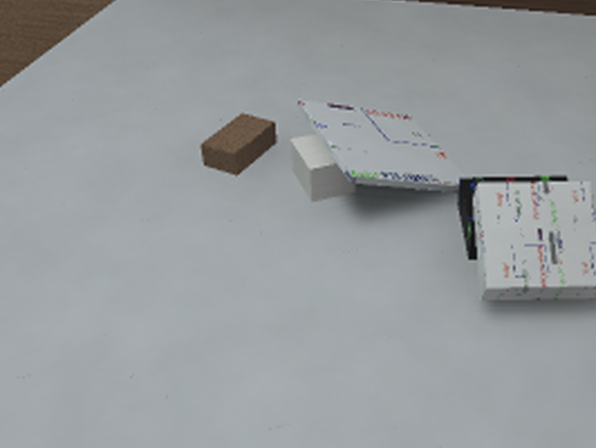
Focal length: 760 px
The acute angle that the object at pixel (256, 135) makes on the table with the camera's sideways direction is 58 deg.
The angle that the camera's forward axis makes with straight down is 54 deg.
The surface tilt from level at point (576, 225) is 30 deg.
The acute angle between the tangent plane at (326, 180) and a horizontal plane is 90 deg.
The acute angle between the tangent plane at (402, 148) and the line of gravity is 70 deg.
